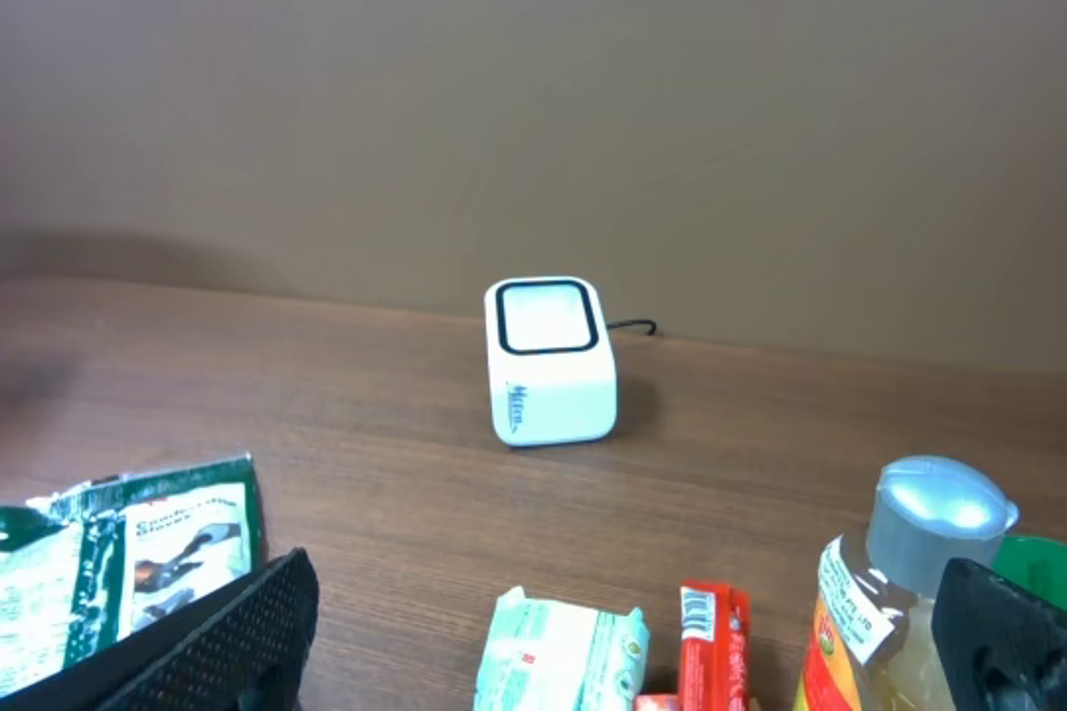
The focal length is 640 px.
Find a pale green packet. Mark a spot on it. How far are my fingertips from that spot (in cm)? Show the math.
Where the fingertips would meet: at (624, 589), depth ≈ 9.5 cm
Pale green packet: at (564, 652), depth ≈ 26.8 cm
Forward = object depth - fingertip depth = 26.8 - 9.5 = 17.3 cm
Right of the fingertips ≈ -2.6 cm
Down from the fingertips ≈ 9.1 cm
Straight-line distance = sqrt(forward^2 + right^2 + down^2) = sqrt(17.3^2 + (-2.6)^2 + 9.1^2) = 19.7 cm
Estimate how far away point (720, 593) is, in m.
0.303
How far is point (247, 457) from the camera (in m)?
0.444
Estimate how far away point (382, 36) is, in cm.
57.8
